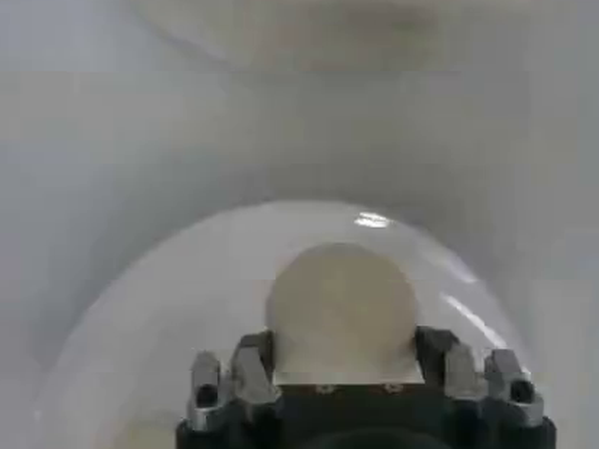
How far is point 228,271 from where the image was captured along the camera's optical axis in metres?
0.287

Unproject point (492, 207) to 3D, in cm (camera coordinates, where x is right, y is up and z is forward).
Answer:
(14.0, 1.2, 33.4)

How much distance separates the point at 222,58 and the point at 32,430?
24.9cm

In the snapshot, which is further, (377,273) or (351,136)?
(351,136)

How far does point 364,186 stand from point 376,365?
6.34 inches

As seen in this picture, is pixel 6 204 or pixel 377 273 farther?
pixel 6 204

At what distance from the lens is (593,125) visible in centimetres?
35.1

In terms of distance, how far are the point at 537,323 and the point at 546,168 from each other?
0.377ft

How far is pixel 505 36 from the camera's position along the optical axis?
34.5 cm

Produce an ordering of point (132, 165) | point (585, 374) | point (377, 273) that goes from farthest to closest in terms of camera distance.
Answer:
point (585, 374) > point (132, 165) > point (377, 273)

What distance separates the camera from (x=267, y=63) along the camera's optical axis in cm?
31.8

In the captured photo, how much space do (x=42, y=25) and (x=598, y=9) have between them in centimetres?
40.2

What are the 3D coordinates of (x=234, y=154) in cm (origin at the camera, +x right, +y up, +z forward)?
(-4.2, 4.6, 31.1)

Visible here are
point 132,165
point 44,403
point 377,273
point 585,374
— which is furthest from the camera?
point 585,374

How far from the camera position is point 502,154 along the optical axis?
33.8cm

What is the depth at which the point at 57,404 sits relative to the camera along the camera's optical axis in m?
0.272

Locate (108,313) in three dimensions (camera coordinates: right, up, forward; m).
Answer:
(-0.108, -0.050, 0.272)

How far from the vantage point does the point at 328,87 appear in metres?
0.323

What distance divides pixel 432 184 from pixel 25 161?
26.2 cm

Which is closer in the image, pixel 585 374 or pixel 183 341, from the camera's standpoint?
pixel 183 341

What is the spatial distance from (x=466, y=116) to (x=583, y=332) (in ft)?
0.601

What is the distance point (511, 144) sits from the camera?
340mm

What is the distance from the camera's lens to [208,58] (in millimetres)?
314
